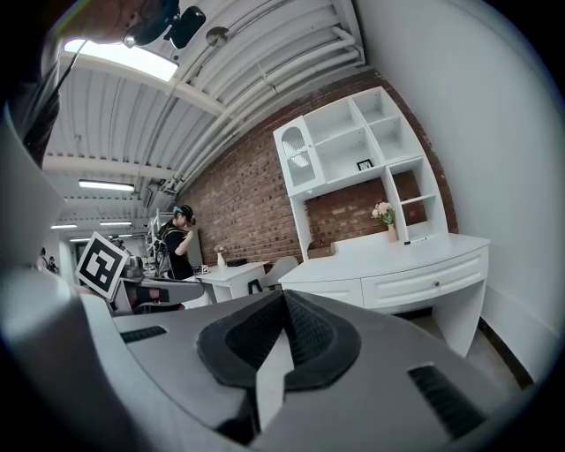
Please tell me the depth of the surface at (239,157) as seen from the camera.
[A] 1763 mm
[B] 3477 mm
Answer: A
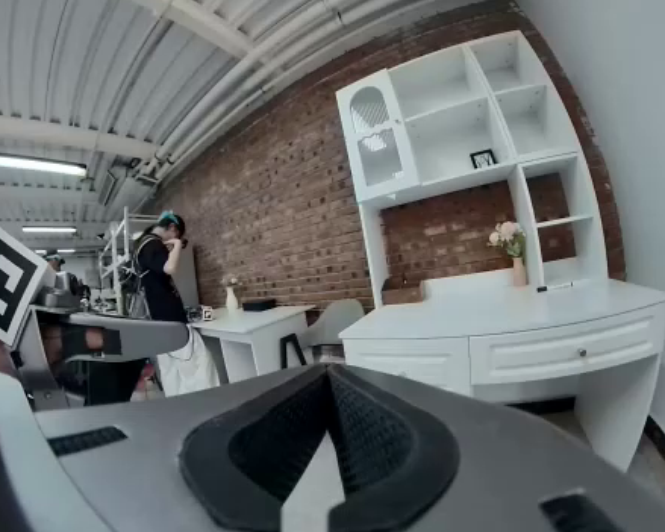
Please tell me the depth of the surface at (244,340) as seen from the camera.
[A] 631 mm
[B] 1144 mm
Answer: B
